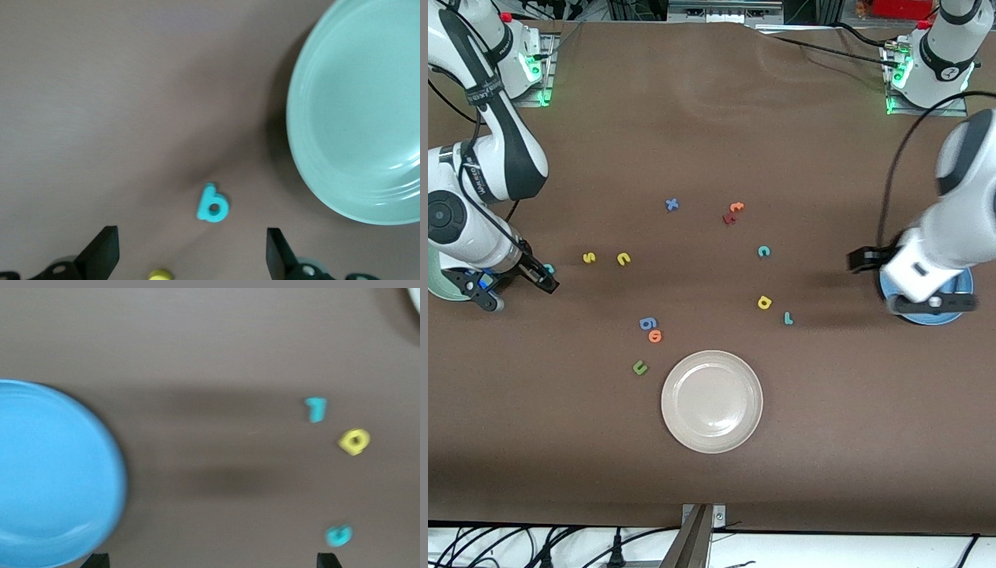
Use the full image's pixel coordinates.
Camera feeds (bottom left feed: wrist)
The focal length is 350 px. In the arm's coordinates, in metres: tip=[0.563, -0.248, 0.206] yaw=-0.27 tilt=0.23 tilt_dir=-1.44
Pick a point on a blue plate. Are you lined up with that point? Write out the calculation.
Blue plate: at (21, 473)
Where the gripper would land: (207, 428)
Gap right in the picture ≈ -0.191 m
Gap up in the picture ≈ -0.035 m
Picture right, in the arm's axes = (cos(yaw), sin(yaw)) = (cos(-0.27), sin(-0.27)) = (0.964, -0.267)
Picture up, in the arm's axes = (-sin(yaw), cos(yaw)) = (0.267, 0.964)
Move = gap right × picture right + gap up × picture up = -0.191 × (0.964, -0.267) + (-0.035) × (0.267, 0.964) = (-0.193, 0.017) m
Target = tip + move = (0.563, -0.248) + (-0.193, 0.017) = (0.370, -0.231) m
Length of the move = √((-0.193)² + 0.017²) = 0.194 m
Lined up (within 0.02 m)? 0.194 ≥ 0.02, so no
